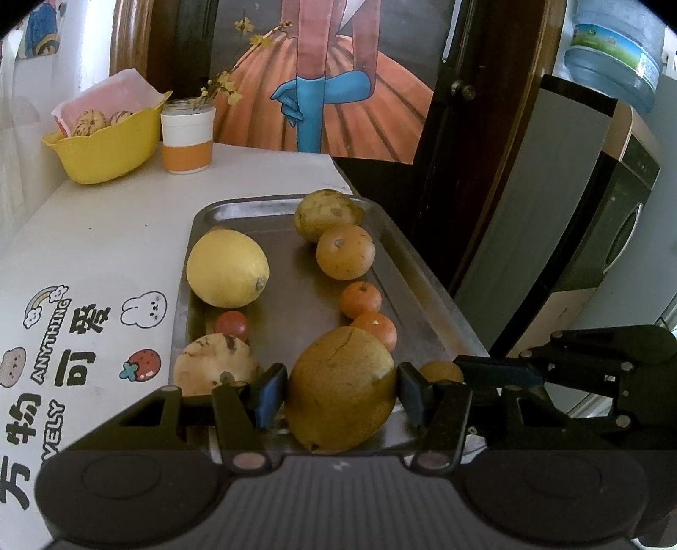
What width must the gripper clear to close on the large brownish pear?
[A] 33 millimeters
[B] 18 millimeters
[C] 113 millimeters
[D] 61 millimeters
D
Which of the white-orange cup and the large brownish pear is at the greater distance from the camera?
[A] the large brownish pear
[B] the white-orange cup
B
Find the depth of the dark door.
[A] 809 millimeters
[B] 197 millimeters
[C] 97 millimeters
[D] 399 millimeters
A
